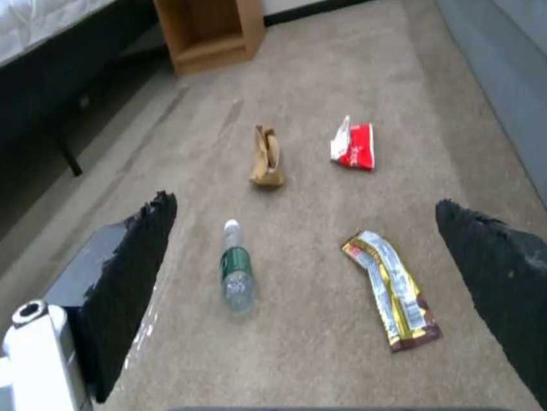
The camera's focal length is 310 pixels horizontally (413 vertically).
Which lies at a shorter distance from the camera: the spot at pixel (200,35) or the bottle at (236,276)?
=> The bottle at (236,276).
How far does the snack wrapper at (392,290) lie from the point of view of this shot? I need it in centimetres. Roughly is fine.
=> Around 48 cm.
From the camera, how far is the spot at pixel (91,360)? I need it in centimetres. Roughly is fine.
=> Around 7 cm.
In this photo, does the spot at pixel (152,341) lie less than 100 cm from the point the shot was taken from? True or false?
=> True.
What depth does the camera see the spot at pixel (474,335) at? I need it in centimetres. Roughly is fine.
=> Around 43 cm.
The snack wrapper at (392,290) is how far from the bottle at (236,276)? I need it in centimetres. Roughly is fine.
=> Around 25 cm.
